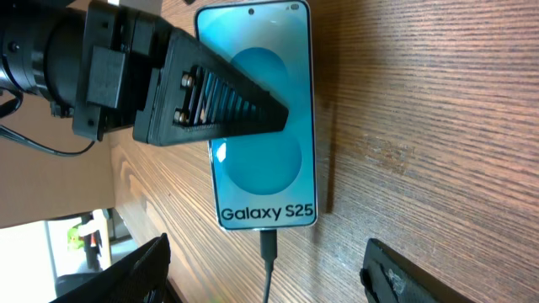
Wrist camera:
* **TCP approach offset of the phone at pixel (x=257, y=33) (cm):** 10.0
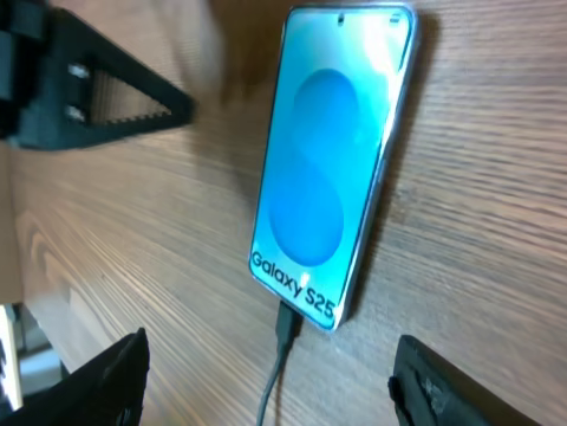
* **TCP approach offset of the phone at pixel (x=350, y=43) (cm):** 10.1
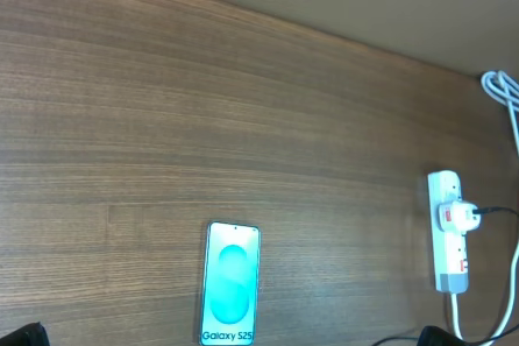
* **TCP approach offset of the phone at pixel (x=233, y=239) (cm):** 32.9
